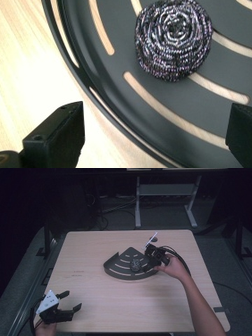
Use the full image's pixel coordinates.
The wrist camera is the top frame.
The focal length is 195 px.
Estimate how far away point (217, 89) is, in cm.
16.7
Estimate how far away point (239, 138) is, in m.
0.087
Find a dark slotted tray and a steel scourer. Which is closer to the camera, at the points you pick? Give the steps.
Dark slotted tray: at (95, 45), depth ~ 18.2 cm
Steel scourer: at (173, 37), depth ~ 13.5 cm
Depths: 13.5 < 18.2
Closer: steel scourer
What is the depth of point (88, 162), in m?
0.175
